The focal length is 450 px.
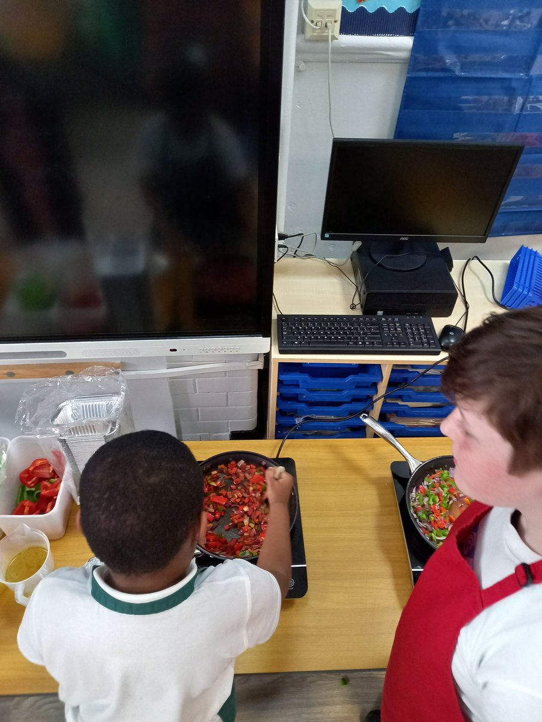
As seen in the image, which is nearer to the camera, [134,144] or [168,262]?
[134,144]

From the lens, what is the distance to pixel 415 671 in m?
0.71

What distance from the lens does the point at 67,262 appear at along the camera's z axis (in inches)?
35.8

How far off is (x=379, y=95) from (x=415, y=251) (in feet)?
1.53

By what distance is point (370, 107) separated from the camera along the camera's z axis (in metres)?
1.35

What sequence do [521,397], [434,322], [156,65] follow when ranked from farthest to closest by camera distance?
[434,322], [156,65], [521,397]

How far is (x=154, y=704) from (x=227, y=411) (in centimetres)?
89

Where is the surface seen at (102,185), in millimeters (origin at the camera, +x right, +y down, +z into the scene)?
(-298, -311, 802)

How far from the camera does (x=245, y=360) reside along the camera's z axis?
125 centimetres

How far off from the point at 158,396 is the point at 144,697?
2.52 ft

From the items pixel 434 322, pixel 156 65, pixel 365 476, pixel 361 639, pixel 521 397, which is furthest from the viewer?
pixel 434 322

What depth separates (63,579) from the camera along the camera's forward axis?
0.66m

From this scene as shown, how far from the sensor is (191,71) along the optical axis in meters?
0.69

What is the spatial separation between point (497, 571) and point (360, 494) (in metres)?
0.43

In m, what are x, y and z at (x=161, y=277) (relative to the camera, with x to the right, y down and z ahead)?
(-0.23, -0.17, 0.95)

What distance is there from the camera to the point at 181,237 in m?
0.88

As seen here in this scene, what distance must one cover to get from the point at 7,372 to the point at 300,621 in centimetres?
87

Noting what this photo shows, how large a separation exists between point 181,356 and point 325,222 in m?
0.55

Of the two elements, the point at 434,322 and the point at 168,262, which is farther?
the point at 434,322

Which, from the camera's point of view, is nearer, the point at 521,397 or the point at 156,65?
the point at 521,397

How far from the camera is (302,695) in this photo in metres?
1.09

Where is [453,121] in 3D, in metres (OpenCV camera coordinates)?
(0.53, -0.70, 1.31)

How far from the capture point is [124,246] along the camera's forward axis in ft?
2.93
